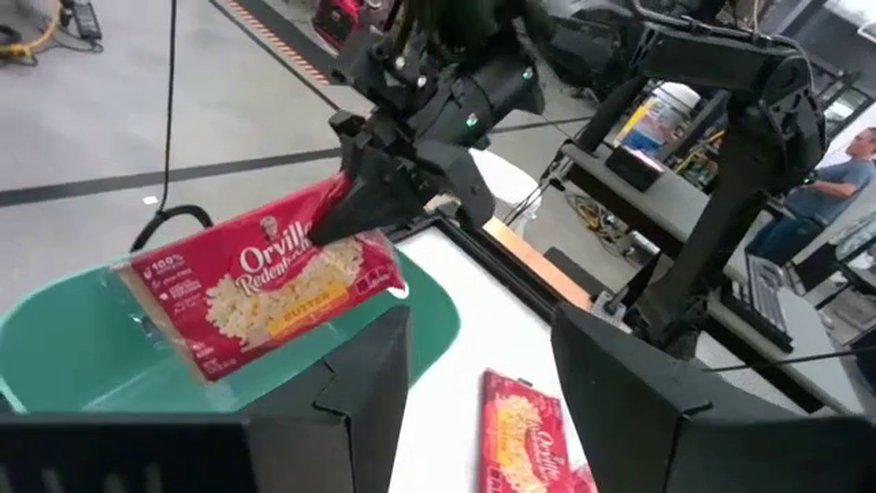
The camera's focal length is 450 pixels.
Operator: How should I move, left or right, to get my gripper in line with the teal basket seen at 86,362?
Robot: Left
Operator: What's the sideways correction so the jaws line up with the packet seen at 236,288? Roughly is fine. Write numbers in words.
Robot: Six inches left
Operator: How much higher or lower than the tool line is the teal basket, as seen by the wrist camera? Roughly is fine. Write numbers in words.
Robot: Four inches down
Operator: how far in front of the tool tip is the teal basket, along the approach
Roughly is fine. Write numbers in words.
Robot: Six inches
